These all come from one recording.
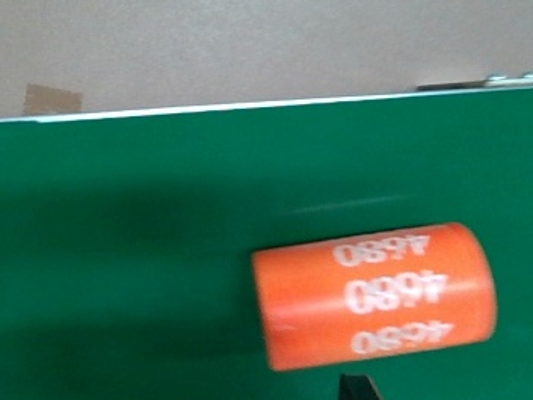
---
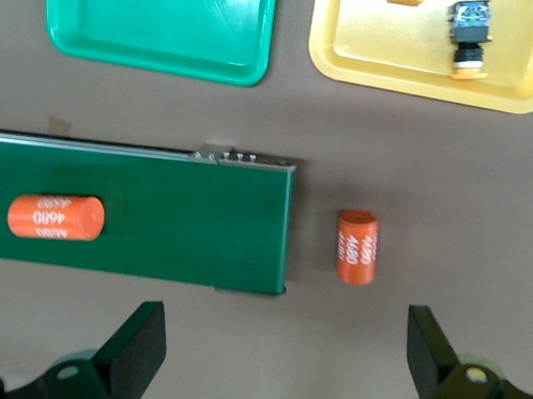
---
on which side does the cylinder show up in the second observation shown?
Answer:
left
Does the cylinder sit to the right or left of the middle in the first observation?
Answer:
right
